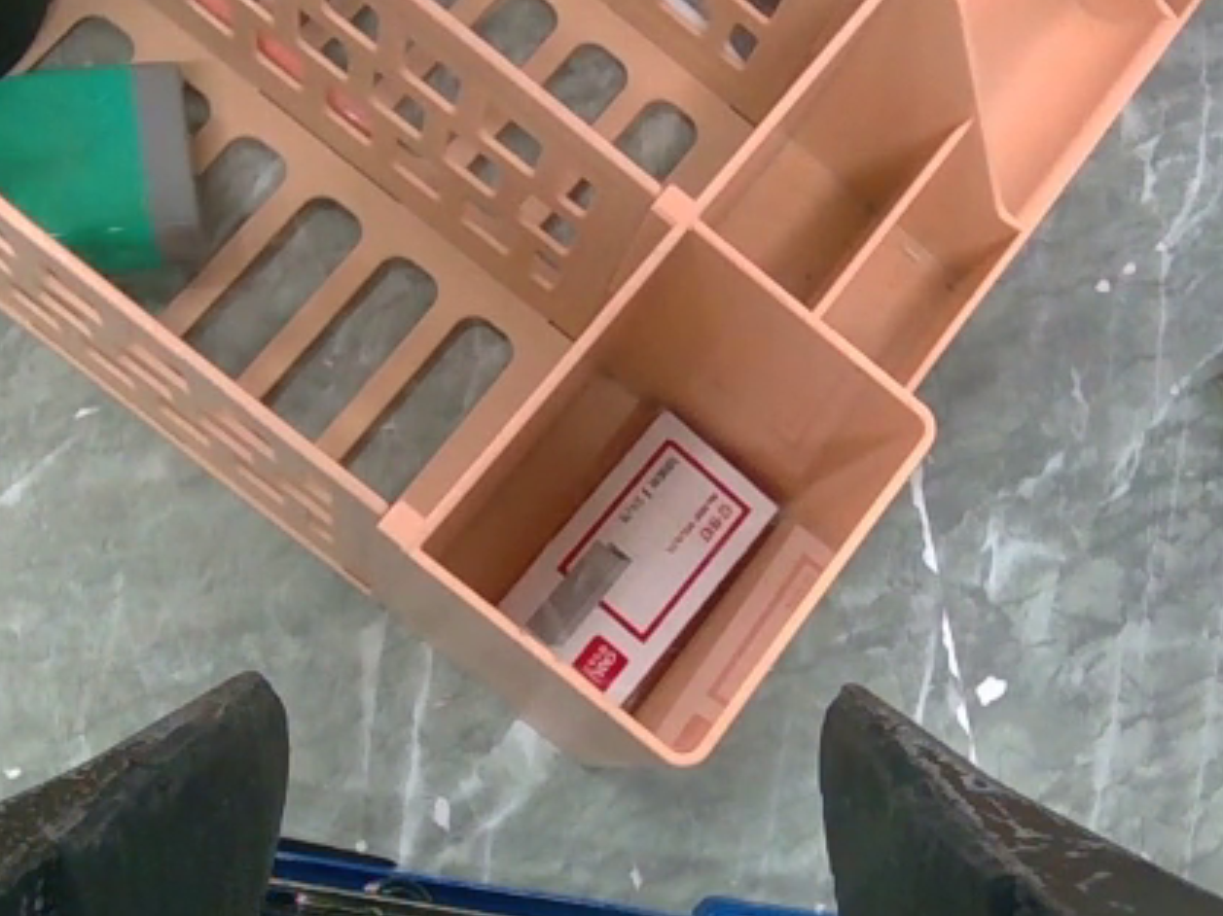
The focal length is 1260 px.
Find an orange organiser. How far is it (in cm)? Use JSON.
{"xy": [900, 59], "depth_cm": 28.0}
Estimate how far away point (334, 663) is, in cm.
29.7
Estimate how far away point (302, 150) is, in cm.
31.0
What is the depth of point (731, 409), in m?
0.290
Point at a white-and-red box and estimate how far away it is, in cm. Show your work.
Location: (643, 555)
Endpoints: (581, 507), (703, 608)
Size in the image = sqrt((703 - 581)^2 + (608 - 507)^2) = 158 px
True size: about 3.7 cm
Depth = focal length * true size / size in the image = 1260 * 3.7 / 158 = 29.5 cm
